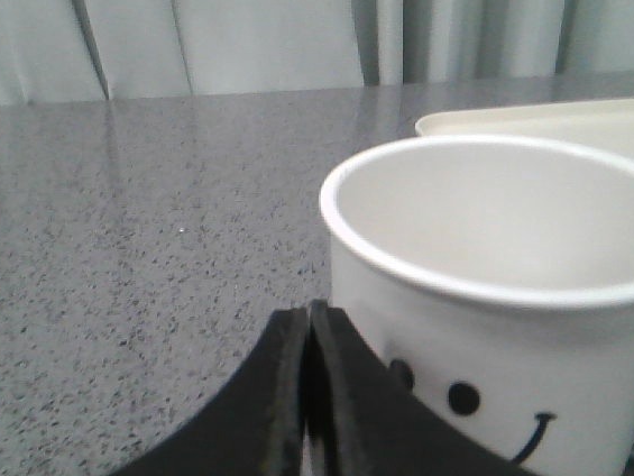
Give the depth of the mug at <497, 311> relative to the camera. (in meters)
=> 0.108
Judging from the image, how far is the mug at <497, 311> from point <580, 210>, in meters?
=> 0.081
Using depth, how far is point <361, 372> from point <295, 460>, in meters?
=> 0.018
